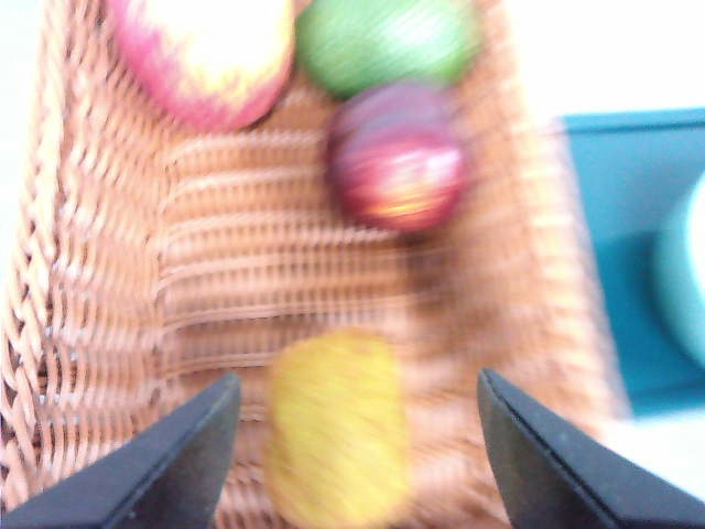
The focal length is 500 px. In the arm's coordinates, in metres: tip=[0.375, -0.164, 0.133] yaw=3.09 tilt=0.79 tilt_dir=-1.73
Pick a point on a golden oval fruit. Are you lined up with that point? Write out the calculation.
Golden oval fruit: at (336, 431)
Where the gripper would land, going straight down: (349, 413)
Gap right in the image ~ -0.004 m
Gap up in the image ~ -0.005 m
Image right, in the arm's axes = (cos(yaw), sin(yaw)) = (cos(3.09), sin(3.09)) = (-0.999, 0.052)
Image up, in the arm's axes = (-sin(yaw), cos(yaw)) = (-0.052, -0.999)
Move = gap right * image right + gap up * image up = -0.004 * (-0.999, 0.052) + (-0.005) * (-0.052, -0.999) = (0.004, 0.005) m
Goal = tip + move = (0.375, -0.164) + (0.004, 0.005) = (0.379, -0.159) m
Distance to move = sqrt(0.004**2 + 0.005**2) = 0.006 m
Lined up (within 0.02 m)? 0.006 < 0.02, so yes
